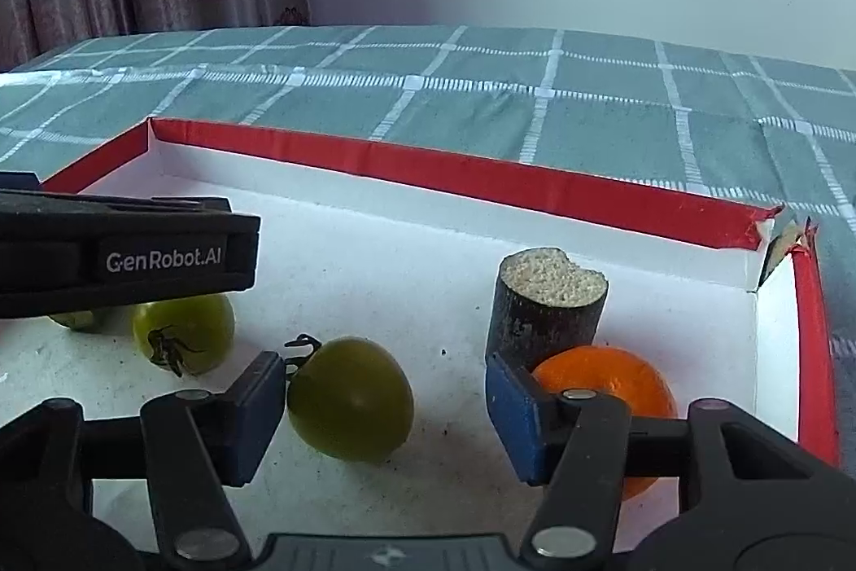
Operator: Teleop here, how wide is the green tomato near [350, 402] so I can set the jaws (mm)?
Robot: 35 mm
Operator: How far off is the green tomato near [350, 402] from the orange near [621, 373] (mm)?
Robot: 72 mm
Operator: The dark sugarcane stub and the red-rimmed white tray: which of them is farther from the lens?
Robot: The red-rimmed white tray
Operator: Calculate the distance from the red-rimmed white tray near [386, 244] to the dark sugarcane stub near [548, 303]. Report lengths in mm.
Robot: 100 mm
